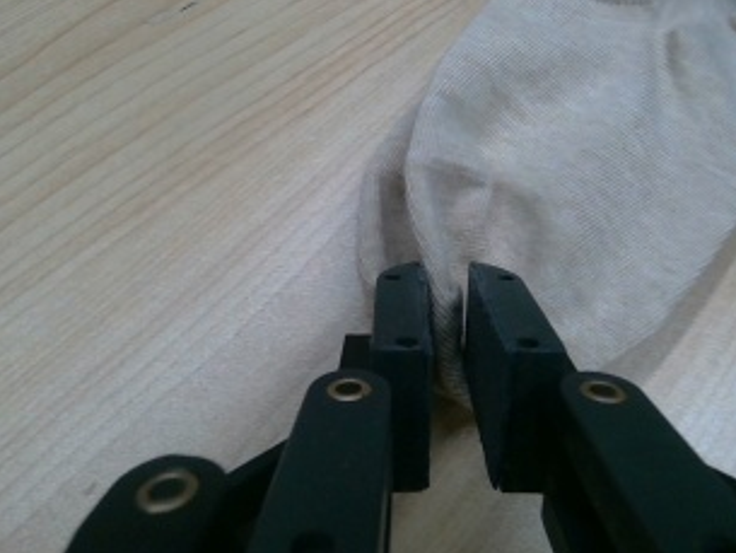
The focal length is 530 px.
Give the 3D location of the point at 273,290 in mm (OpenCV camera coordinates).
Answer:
(-23, 4, 130)

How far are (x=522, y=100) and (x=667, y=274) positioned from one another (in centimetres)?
5.5

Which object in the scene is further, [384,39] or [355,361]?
[384,39]

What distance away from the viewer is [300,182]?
142mm

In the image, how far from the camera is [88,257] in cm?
13.5

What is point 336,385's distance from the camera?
0.071 m

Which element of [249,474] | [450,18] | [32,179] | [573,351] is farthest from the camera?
[450,18]

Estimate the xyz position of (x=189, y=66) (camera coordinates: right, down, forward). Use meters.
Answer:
(-0.054, -0.064, 0.162)

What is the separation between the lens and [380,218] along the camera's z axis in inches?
4.64

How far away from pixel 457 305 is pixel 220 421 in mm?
59

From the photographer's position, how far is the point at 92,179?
0.476 ft

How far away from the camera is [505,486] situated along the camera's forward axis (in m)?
0.075

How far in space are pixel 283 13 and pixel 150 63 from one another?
1.75 inches

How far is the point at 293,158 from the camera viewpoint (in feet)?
0.479

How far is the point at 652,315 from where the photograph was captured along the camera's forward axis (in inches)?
4.05

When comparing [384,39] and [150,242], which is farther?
[384,39]

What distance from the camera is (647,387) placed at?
0.106 metres

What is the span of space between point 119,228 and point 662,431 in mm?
130

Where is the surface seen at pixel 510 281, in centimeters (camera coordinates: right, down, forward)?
(2.5, 0.1, 9.1)

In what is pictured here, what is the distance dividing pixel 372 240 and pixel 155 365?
0.189ft

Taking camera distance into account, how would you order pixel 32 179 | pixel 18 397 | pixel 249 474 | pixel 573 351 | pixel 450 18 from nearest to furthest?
1. pixel 249 474
2. pixel 573 351
3. pixel 18 397
4. pixel 32 179
5. pixel 450 18

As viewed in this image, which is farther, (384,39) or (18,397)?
(384,39)

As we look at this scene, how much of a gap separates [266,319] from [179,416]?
1.12 inches
